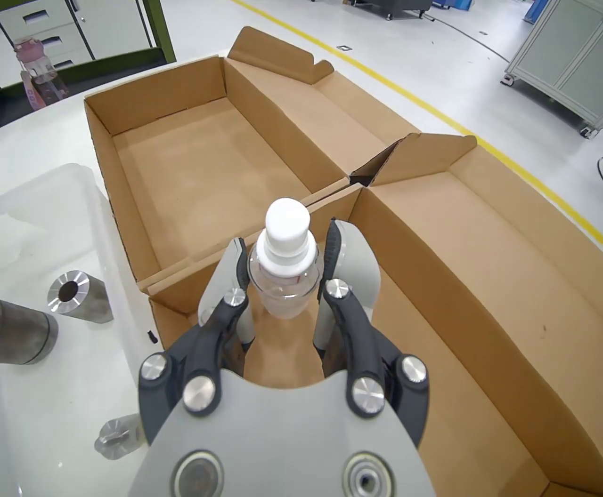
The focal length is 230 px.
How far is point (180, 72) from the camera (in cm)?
33.5
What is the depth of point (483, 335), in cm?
17.5
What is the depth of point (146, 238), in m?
0.253
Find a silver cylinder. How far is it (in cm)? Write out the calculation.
Pixel: (76, 294)
Endpoints: (77, 317), (88, 274)
Span in the image = sqrt((88 - 77)**2 + (317 - 274)**2) = 44 px
True span ~ 3.8 cm
Depth = focal length * true span / span in the image = 230 * 3.8 / 44 = 19.9 cm
